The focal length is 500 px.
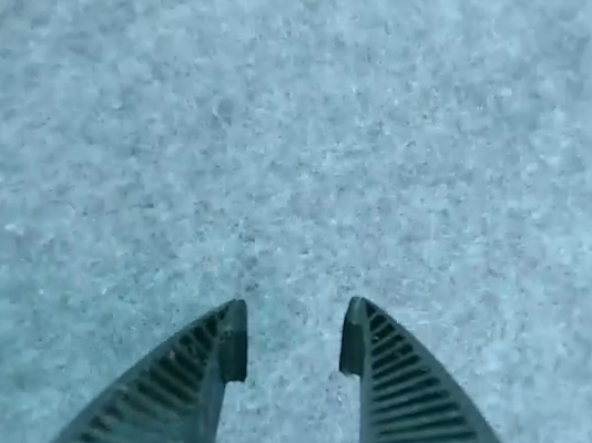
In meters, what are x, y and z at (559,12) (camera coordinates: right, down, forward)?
(0.089, -0.071, 0.173)

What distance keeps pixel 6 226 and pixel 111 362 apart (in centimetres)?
4.9

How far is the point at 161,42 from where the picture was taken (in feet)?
0.51

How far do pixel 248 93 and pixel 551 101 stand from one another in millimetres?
98

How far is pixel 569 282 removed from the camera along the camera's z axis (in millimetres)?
155

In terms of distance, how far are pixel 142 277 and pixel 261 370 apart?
43mm

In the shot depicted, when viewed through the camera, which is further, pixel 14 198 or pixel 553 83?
pixel 553 83

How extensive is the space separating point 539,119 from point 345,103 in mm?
63

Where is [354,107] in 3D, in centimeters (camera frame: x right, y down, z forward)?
(1.8, -3.6, 15.9)

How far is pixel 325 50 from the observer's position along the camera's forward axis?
0.16 meters

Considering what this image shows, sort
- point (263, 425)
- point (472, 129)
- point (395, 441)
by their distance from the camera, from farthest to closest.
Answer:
point (472, 129) > point (263, 425) > point (395, 441)

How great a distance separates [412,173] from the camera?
156 mm

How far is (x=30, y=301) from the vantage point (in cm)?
13.7

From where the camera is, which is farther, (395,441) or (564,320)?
(564,320)

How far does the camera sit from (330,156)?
15.4 cm

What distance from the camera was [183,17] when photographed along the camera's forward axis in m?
0.16

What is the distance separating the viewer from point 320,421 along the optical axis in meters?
0.14

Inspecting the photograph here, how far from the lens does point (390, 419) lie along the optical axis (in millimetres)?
87

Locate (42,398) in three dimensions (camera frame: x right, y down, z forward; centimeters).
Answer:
(-6.8, 4.8, 13.3)

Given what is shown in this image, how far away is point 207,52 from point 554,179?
0.12m

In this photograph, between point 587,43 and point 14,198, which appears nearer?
point 14,198

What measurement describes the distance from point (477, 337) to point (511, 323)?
1.2cm

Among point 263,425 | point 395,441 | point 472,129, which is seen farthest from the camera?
point 472,129
